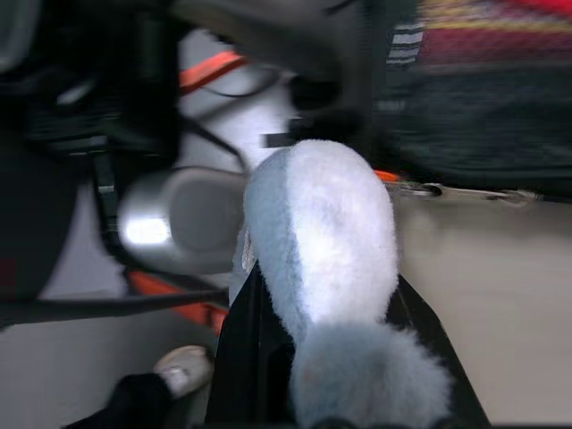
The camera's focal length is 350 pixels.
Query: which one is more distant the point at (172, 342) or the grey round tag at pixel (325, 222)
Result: The point at (172, 342)
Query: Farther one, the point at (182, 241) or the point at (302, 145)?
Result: The point at (182, 241)
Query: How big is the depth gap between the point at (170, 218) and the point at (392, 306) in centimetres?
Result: 17.9 cm
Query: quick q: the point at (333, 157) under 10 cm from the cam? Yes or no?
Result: Yes
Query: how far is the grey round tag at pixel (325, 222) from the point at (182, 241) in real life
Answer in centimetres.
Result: 19.9 cm
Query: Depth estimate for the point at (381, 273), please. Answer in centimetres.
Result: 6.6 cm
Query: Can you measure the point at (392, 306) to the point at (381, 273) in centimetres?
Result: 0.7 cm
